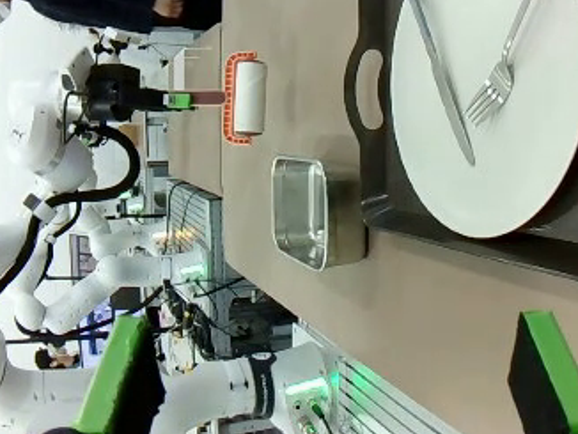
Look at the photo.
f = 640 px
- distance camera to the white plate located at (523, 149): 44 centimetres.
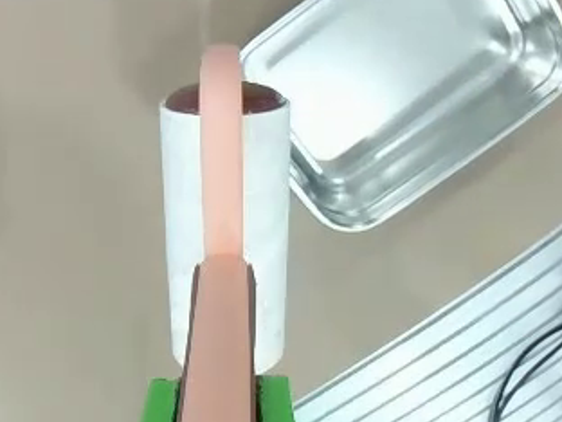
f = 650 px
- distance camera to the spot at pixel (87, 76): 38 centimetres.
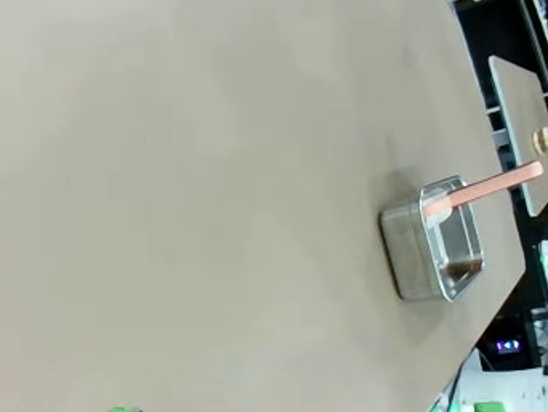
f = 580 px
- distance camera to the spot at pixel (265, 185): 47 centimetres.
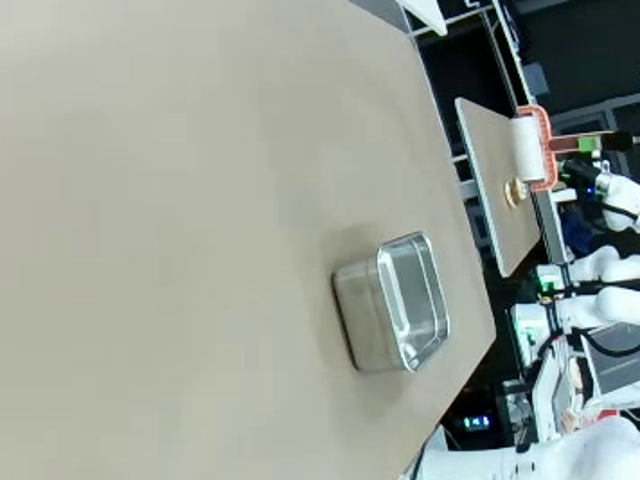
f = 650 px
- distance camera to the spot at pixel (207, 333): 44 centimetres.
